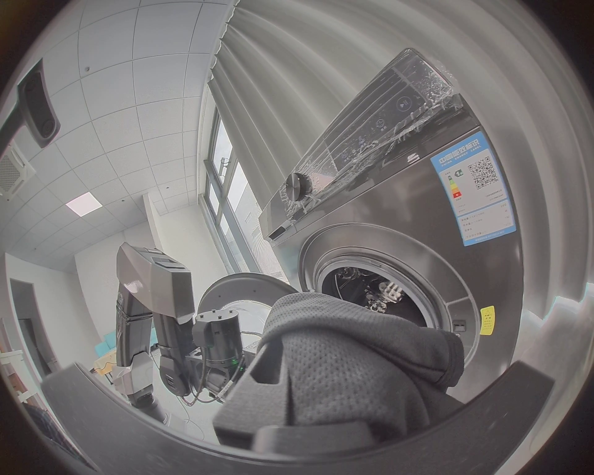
Input: how much further is pixel (x=214, y=254) than pixel (x=234, y=182) from the cam
Use feet.
Output: ~4 feet.
Input: How do pixel (x=351, y=154) and pixel (x=158, y=212) compare, which is closer to the camera?
Output: Pixel (x=351, y=154).
Input: Pixel (x=341, y=173) or pixel (x=179, y=222): which one is farther away from the camera?
Output: Pixel (x=179, y=222).
Input: How far is pixel (x=234, y=182) from pixel (x=321, y=166)? Use feet.
Output: ~8 feet.
Input: Is the gap between the camera and pixel (x=321, y=166) smaller than 0.36 feet? (yes/no)
Output: No.
